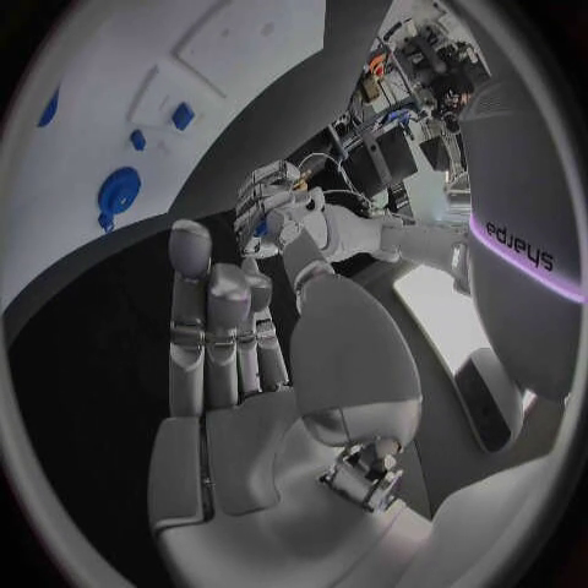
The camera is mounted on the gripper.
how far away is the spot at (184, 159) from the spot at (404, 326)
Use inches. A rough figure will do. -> Roughly 88 inches.
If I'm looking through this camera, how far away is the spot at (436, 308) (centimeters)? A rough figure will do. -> Roughly 146 centimeters.
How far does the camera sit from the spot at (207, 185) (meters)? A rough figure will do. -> Roughly 0.36 meters.
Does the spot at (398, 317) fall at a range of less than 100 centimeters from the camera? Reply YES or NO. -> NO.
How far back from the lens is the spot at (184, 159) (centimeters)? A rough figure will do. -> Roughly 20 centimeters.
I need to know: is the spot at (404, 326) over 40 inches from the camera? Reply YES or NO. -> YES.
